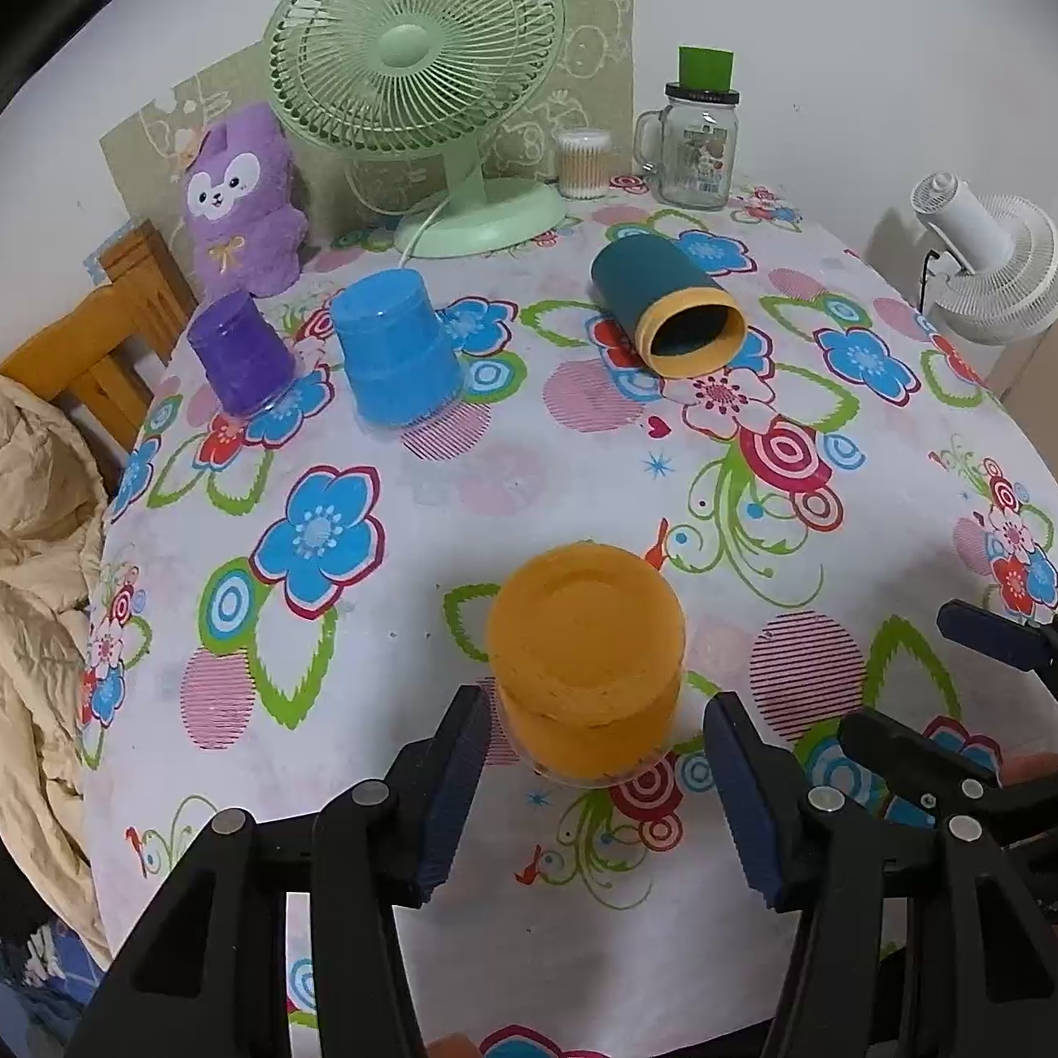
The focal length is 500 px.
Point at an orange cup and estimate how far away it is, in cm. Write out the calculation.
Location: (588, 660)
Endpoints: (489, 663), (683, 663)
Apparent span = 683 − 489 = 194 px
True span ≈ 5.0 cm
Distance from the camera = focal length × true span / apparent span = 500 × 5.0 / 194 = 12.9 cm
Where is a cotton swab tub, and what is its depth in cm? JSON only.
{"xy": [585, 163], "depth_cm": 39.5}
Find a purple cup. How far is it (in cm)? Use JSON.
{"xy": [242, 355], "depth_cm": 25.3}
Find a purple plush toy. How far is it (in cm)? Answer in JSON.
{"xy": [242, 204], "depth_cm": 28.8}
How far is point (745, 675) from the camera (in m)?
0.204
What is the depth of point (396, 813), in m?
0.072
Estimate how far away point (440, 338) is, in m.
0.244
